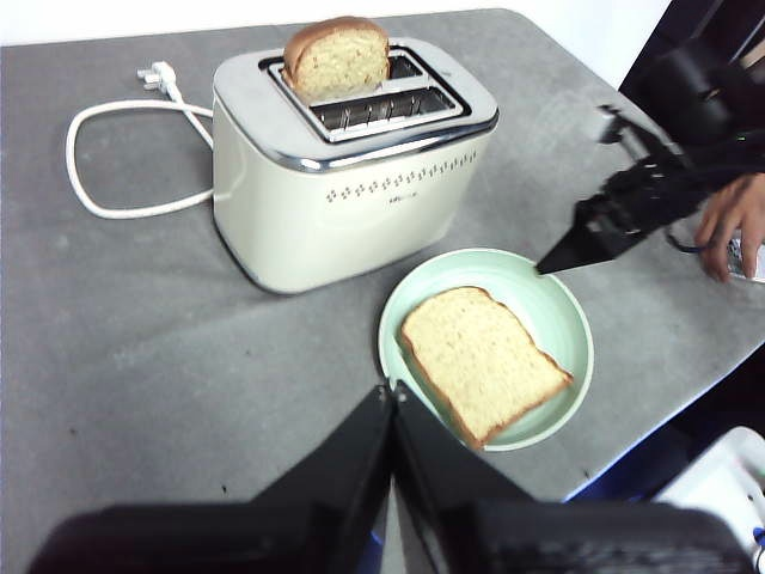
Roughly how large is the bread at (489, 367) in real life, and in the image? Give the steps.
Physical size ≈ 14.4 cm
Edges: (438, 294), (523, 414)
Size in pixels = √((523 − 438)² + (414 − 294)²) = 147 px
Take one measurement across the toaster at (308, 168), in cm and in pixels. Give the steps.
Physical size ≈ 25.1 cm
Edges: (214, 178), (481, 152)
Size in pixels = √((481 − 214)² + (178 − 152)²) = 268 px
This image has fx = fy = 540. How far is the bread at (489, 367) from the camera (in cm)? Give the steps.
Distance from the camera = focal length × physical size ÷ size in pixels = 540 × 14.4 ÷ 147 = 52.9 cm
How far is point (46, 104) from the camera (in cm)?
62.9
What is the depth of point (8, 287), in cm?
47.8
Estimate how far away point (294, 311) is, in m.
0.54
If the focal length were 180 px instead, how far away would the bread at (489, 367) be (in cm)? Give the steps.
Distance from the camera = focal length × physical size ÷ size in pixels = 180 × 14.4 ÷ 147 = 17.6 cm
